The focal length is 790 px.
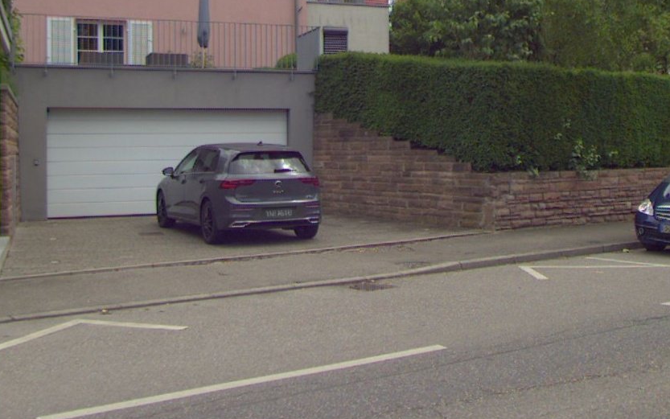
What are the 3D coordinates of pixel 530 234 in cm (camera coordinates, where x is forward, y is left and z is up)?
(1236, -300, -36)

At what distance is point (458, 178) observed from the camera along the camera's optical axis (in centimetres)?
1372

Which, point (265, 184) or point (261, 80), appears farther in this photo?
point (261, 80)

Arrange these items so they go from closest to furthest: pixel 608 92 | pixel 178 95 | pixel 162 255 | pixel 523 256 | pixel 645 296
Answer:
pixel 645 296 < pixel 162 255 < pixel 523 256 < pixel 608 92 < pixel 178 95

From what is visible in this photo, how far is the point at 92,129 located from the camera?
51.8 ft

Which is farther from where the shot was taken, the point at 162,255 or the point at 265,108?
the point at 265,108

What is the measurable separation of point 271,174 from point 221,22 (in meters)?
12.4

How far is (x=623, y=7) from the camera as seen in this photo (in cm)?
1835

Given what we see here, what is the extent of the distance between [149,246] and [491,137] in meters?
5.96

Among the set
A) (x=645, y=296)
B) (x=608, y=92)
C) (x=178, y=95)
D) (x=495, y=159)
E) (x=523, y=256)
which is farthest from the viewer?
(x=178, y=95)

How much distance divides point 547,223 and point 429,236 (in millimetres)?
2652

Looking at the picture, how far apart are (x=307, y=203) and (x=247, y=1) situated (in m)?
12.7

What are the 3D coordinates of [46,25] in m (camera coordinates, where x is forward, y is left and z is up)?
(20.88, 7.81, 4.77)

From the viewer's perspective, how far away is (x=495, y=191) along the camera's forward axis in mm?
13351

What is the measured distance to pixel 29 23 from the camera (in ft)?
68.2

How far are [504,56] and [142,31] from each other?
12007mm

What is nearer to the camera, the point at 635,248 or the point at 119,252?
the point at 119,252

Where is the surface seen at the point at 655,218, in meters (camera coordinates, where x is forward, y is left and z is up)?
(11.70, -4.66, -0.11)

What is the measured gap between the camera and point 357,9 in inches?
959

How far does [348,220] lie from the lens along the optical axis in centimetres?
1396

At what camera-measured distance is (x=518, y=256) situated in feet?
36.0

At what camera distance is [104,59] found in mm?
15447

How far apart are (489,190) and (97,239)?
6302 millimetres
